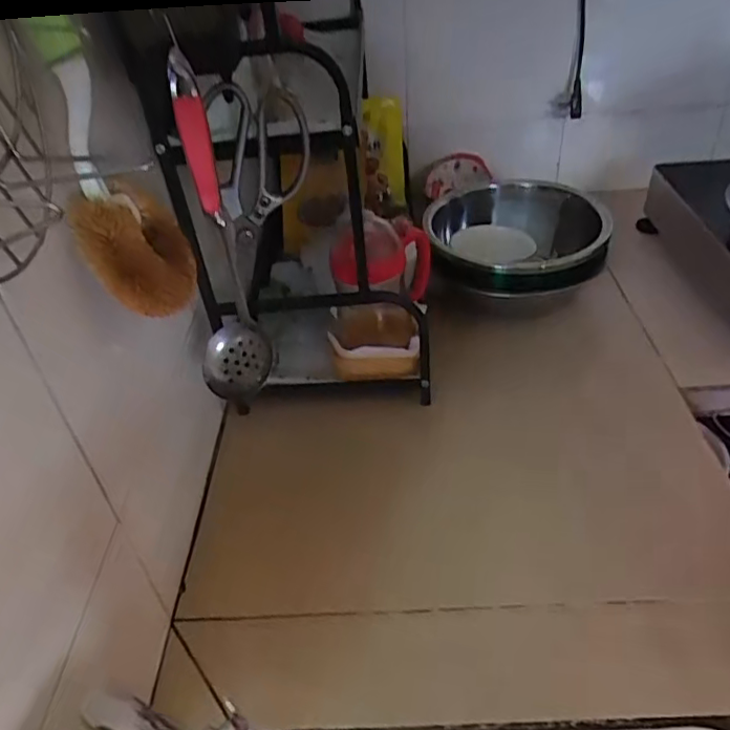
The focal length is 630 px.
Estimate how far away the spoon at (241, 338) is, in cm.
48.6
